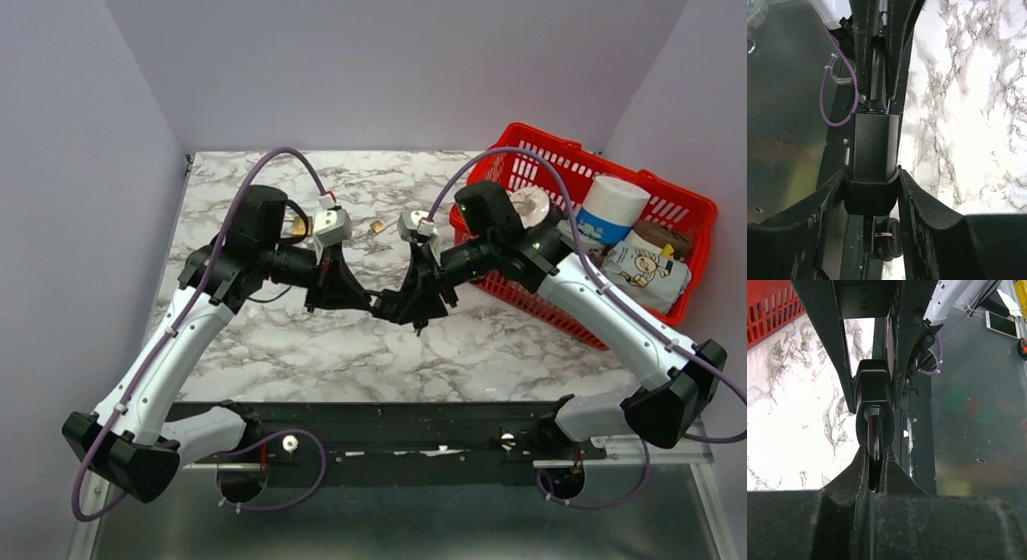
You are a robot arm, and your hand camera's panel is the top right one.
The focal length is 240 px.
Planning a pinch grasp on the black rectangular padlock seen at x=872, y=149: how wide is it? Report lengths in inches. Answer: 0.9
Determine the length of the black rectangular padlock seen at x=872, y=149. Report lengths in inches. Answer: 1.9
